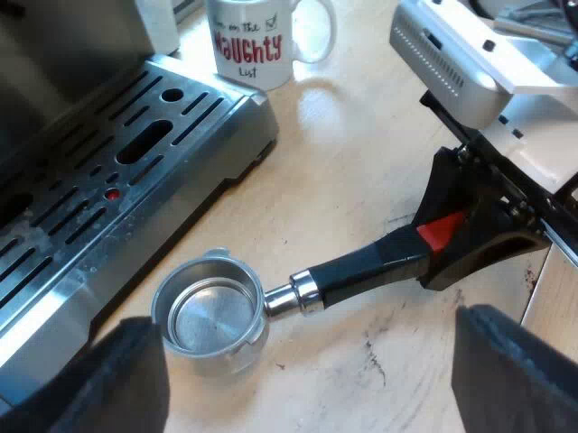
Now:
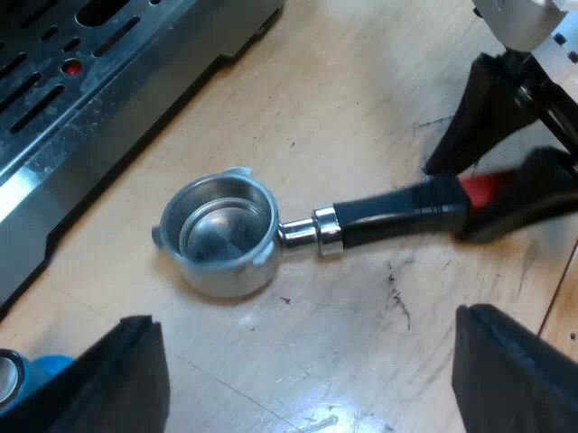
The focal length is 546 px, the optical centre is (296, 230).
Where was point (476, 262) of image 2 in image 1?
[440, 328]
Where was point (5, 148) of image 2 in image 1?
[61, 255]
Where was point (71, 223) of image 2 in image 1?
[109, 314]
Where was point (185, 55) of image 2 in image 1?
[198, 180]
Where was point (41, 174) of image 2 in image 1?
[87, 273]
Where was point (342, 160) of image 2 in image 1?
[326, 252]
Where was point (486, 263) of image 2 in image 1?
[448, 327]
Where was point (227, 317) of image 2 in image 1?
[232, 383]
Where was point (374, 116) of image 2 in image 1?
[351, 216]
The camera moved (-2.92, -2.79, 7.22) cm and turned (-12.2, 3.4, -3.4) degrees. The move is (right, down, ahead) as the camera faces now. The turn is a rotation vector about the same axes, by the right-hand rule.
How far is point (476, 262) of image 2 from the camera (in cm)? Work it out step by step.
In image 1: (440, 328)
Lens distortion: small
With the camera's turn undone = (440, 328) rotated by (12.2, -3.4, 3.4) degrees = (401, 217)
Shift in x = 401 - 476 = -75 px
Pixels from centre = 401 - 296 = 105 px
Depth = (focal length × move right - pixels from centre × move ahead) / shift = (546 × (-2.92) - 105 × 7.22) / (-75) = (-1594.32 - 758.1) / (-75) = -2352.42 / (-75) = 31.4 cm
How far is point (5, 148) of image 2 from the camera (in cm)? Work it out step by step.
In image 1: (61, 255)
Lens distortion: small
With the camera's turn undone = (61, 255) rotated by (12.2, -3.4, 3.4) degrees = (20, 121)
Shift in y = 121 - 148 = -27 px
Pixels from centre = 121 - 230 = -109 px
Depth = (focal length × move down - pixels from centre × move ahead) / shift = (546 × (-2.79) - (-109) × 7.22) / (-27) = (-1523.34 - (-786.98)) / (-27) = -736.36 / (-27) = 27.3 cm
